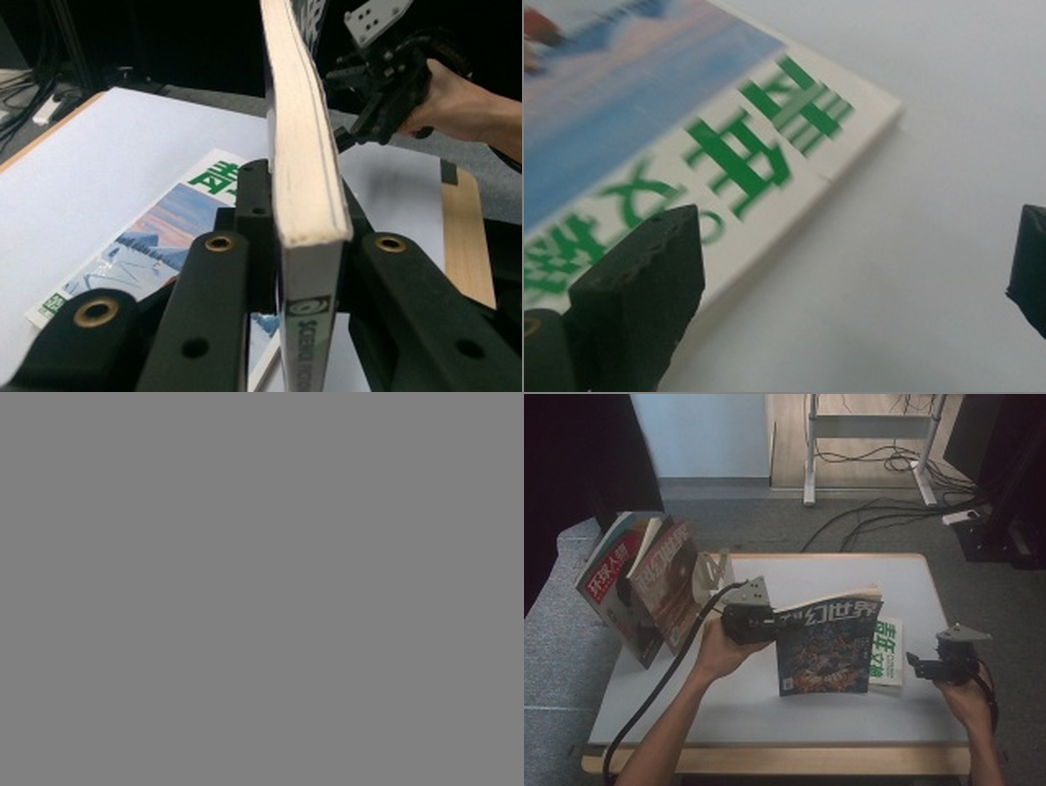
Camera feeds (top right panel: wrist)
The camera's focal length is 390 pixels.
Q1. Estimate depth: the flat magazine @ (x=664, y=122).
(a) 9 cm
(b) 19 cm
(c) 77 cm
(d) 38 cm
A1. (b) 19 cm

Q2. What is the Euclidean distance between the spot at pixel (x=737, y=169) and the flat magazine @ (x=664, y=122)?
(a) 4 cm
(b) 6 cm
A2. (a) 4 cm

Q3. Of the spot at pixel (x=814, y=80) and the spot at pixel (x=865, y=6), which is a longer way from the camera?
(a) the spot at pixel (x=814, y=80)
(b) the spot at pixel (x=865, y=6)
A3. (b) the spot at pixel (x=865, y=6)

